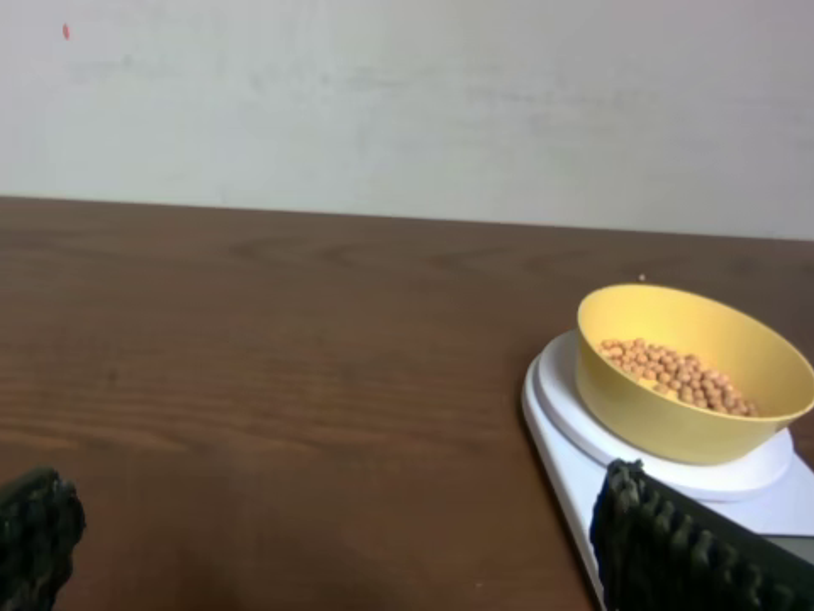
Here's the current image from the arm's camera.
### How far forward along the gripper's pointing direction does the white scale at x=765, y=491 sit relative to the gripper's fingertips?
around 14.5 cm

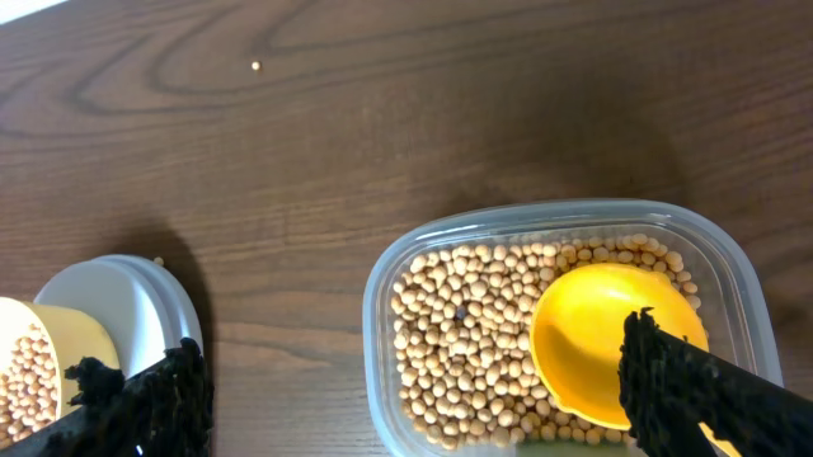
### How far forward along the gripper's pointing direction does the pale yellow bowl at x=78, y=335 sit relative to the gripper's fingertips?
around 12.2 cm

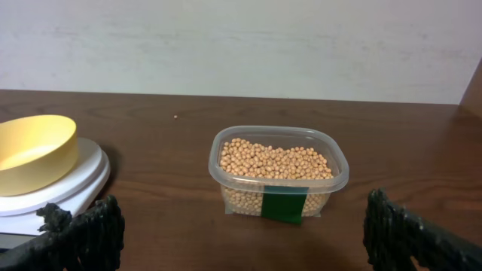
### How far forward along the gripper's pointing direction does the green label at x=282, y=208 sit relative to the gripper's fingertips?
around 14.7 cm

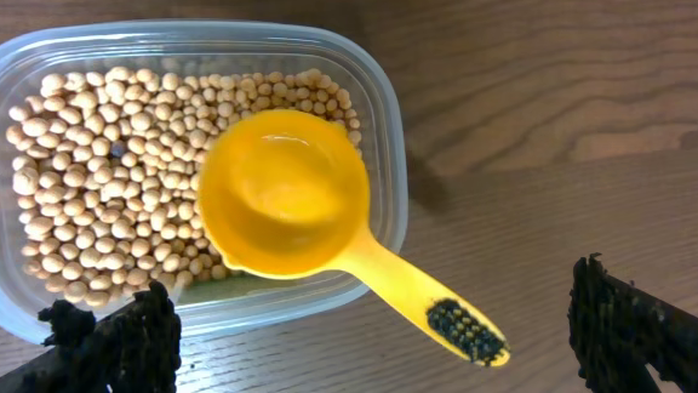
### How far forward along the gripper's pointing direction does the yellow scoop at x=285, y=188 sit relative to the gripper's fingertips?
around 6.9 cm

